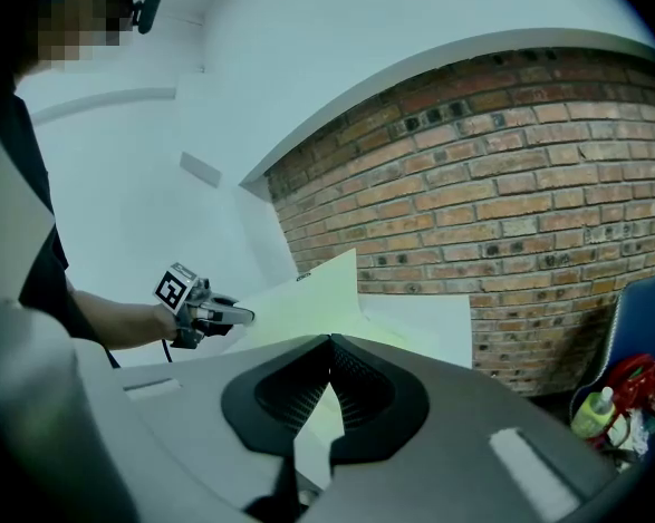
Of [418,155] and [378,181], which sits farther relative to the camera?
[378,181]

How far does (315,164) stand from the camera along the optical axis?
0.62m

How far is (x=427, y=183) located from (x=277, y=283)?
80.7cm

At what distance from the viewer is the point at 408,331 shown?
440 mm

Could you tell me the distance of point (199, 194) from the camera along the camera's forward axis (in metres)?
0.71

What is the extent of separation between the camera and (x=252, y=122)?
512mm

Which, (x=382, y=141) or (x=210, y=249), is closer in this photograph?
(x=382, y=141)

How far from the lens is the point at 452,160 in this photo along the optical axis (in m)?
0.35

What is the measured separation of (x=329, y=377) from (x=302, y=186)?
734mm

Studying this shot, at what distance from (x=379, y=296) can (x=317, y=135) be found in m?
0.69

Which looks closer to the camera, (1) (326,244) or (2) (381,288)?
(2) (381,288)

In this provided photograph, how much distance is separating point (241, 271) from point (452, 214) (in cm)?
88.4

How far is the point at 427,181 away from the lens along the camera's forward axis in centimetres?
41.9

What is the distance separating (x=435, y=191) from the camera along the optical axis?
1.367 ft

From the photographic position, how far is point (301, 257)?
885mm

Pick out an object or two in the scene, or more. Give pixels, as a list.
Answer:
- raised cover (311,299)

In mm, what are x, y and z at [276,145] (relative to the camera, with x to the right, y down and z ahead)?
(-182, -402, 503)

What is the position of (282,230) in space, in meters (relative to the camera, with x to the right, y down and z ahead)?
(-0.244, -0.170, 0.895)
